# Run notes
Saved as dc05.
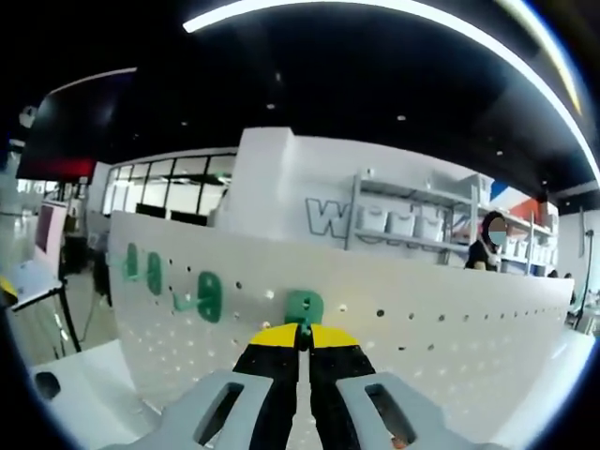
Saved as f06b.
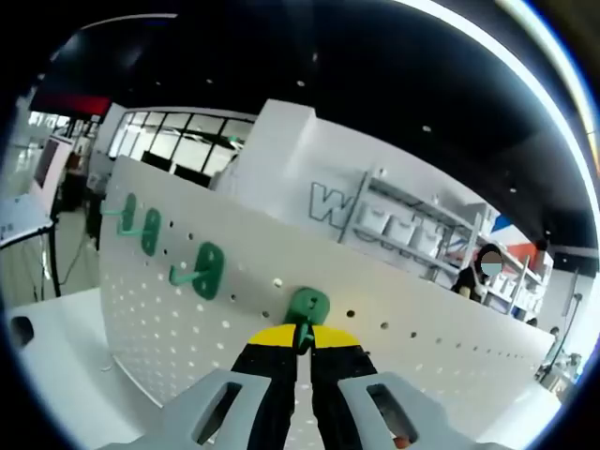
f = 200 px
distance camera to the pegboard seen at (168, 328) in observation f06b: 0.14 m
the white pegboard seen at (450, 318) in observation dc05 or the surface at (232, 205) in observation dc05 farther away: The surface at (232, 205) in observation dc05
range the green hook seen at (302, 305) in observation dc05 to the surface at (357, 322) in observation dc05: 0.04 m
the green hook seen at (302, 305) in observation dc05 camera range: 0.13 m
